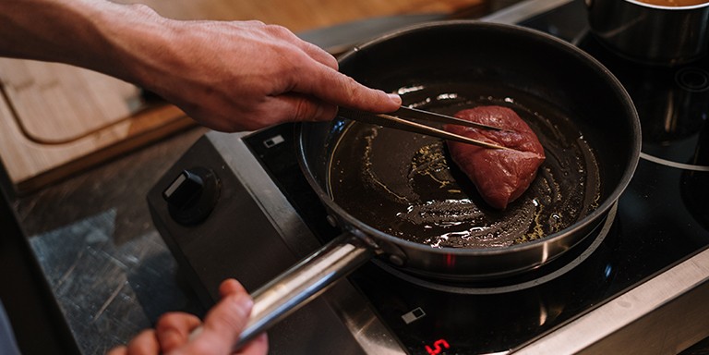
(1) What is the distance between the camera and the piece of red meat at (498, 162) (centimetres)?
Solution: 88.9 cm
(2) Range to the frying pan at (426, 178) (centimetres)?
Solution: 91.5 cm
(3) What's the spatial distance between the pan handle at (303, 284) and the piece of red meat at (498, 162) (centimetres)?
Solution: 21.6 cm
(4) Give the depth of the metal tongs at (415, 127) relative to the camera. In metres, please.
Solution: 0.871 m
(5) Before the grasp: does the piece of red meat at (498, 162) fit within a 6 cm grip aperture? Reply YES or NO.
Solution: NO
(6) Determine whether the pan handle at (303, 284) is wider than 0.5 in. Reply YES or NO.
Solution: YES
